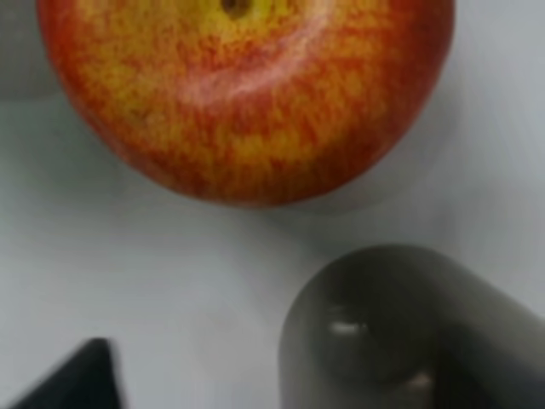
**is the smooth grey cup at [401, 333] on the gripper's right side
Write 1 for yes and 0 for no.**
1

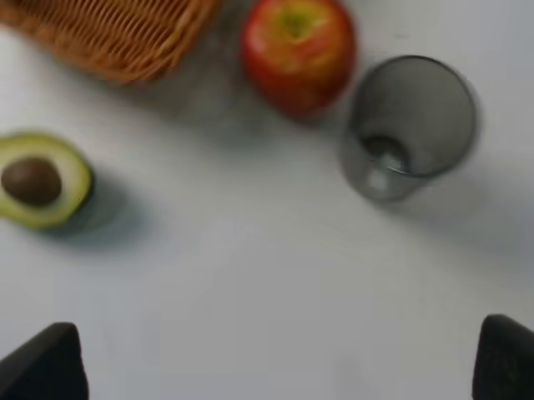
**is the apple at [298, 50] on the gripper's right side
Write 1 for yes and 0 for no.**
1

